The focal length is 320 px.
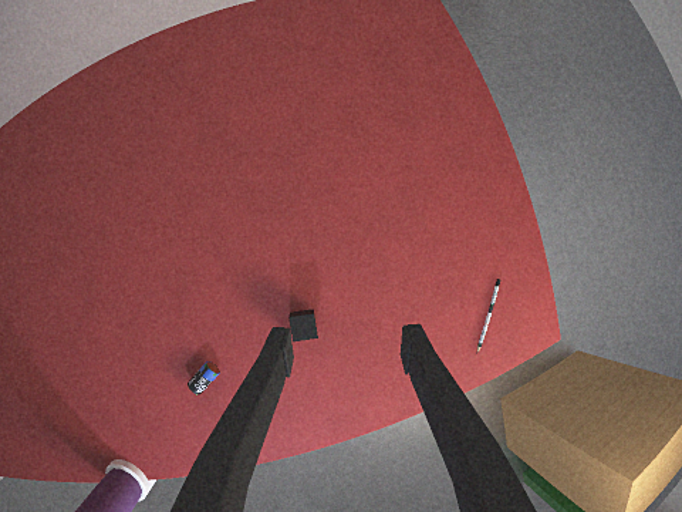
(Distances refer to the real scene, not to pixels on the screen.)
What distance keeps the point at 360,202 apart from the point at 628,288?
88.26 inches

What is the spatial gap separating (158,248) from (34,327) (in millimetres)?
333

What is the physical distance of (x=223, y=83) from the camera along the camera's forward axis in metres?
0.445

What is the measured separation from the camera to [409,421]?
1356mm

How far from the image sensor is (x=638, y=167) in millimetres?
1607

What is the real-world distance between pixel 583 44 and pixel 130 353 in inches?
121.31

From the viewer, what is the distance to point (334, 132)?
463mm

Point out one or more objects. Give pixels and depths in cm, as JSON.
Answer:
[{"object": "pencil", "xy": [489, 315], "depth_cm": 47.8}, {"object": "battery", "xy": [203, 377], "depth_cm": 40.8}, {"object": "block", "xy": [303, 324], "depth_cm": 40.9}]

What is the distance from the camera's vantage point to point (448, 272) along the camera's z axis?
0.478 m

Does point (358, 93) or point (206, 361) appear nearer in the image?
point (206, 361)

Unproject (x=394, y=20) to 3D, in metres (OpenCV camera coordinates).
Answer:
(0.098, -0.441, 0.481)

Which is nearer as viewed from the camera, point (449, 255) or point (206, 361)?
point (206, 361)

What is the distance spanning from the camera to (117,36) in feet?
1.265

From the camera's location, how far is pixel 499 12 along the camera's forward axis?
4.895ft

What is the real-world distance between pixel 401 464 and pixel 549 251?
1.349 m

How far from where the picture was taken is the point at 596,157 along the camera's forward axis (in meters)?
1.538

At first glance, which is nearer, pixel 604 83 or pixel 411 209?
pixel 411 209

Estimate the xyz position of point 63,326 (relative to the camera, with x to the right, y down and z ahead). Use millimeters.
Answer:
(-487, 123, 402)
